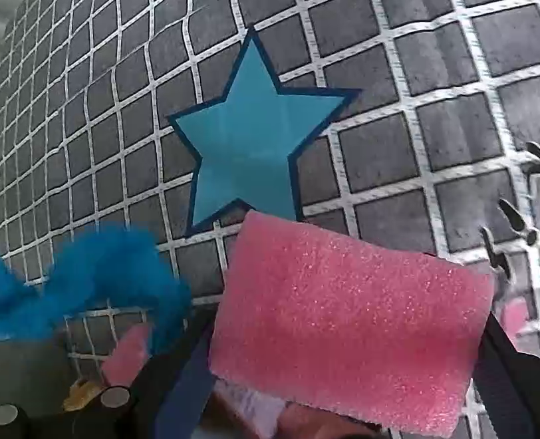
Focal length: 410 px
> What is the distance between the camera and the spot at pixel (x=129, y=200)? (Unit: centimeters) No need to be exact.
Around 29 cm.
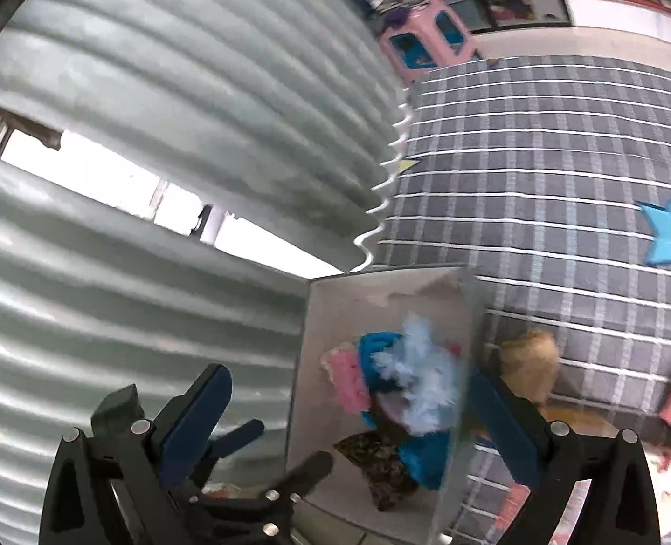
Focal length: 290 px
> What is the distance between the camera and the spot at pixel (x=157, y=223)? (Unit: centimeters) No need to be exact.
Around 57 cm.
